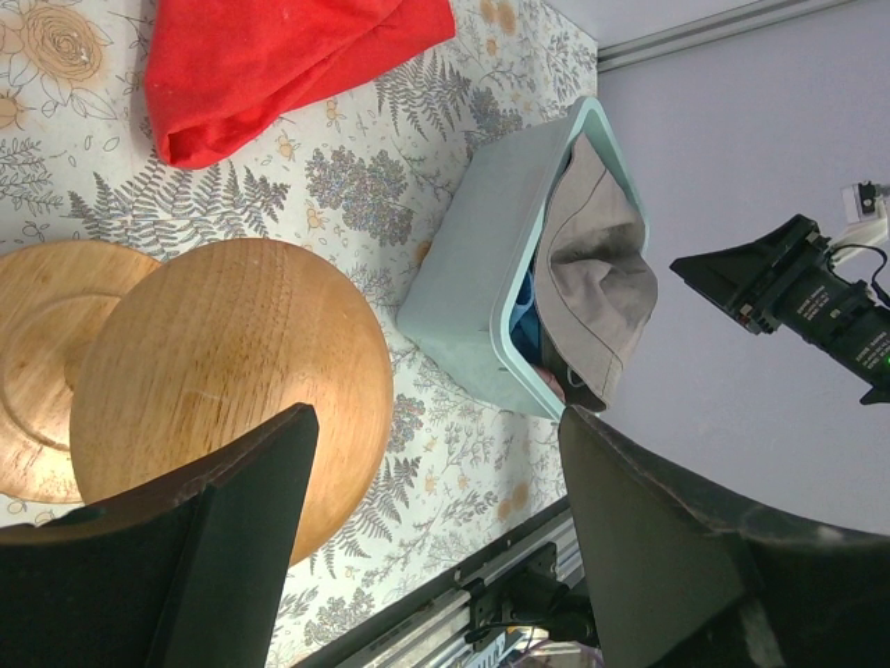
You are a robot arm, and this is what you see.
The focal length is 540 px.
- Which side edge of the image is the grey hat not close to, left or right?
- left
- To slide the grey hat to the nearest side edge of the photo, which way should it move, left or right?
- right
